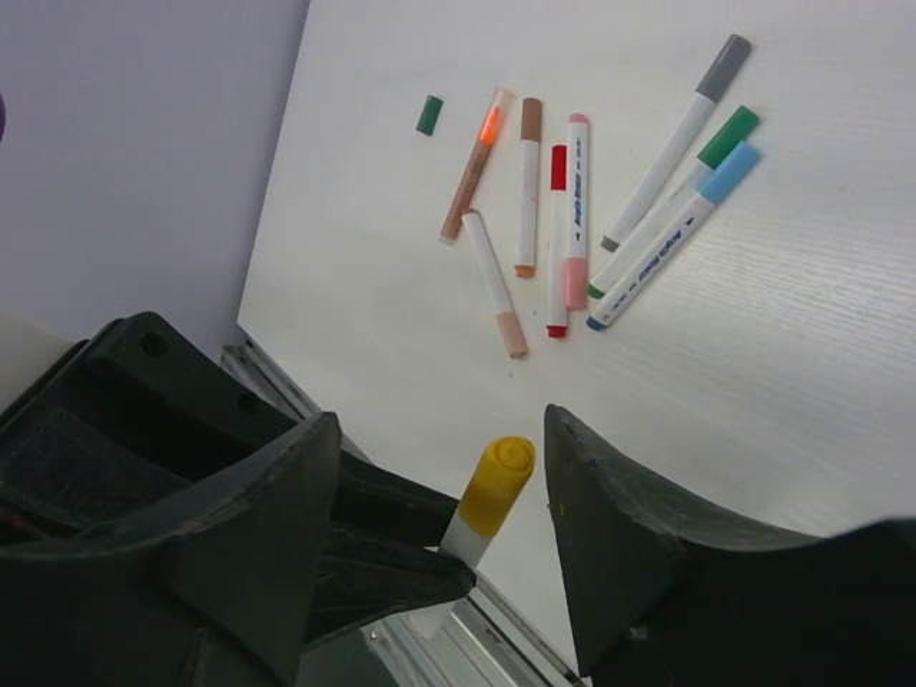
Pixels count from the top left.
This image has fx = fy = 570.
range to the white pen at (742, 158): 27.0 cm.
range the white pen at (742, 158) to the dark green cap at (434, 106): 27.2 cm.
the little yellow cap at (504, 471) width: 1.2 cm.
